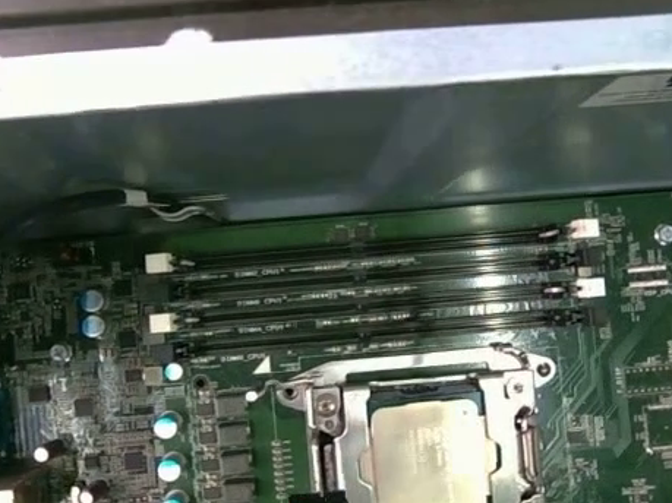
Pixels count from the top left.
1. is the point at 666,66 nearer to camera compared to the point at 641,220
Yes or no?
Yes.
2. Depth check: which is nearer the camera, the point at 172,477 or the point at 666,439?
point at 172,477
3. What distance is the point at 524,190 from the camera at? Use cm. Roughly is fine. Leave out the unit.
21
4. How distant is the point at 524,190 from the point at 666,439? Use cm. Roughly is fine. Leave out the unit.
11
5. Is the gap between the camera and the point at 214,280 smaller than 9 centimeters? Yes or no?
No.
6. Depth of the point at 561,309 from the viewer? Use cm. Roughly is fine. Leave out the unit.
22
7. Give an estimate of the distance between the point at 172,477 and the point at 561,309. Use cm. Roughly is fine. Leave out the unit.
15
8. Length of the straight line joining the point at 666,66 and the point at 214,280? Use cm. Roughly is fine. Leave out the unit.
16
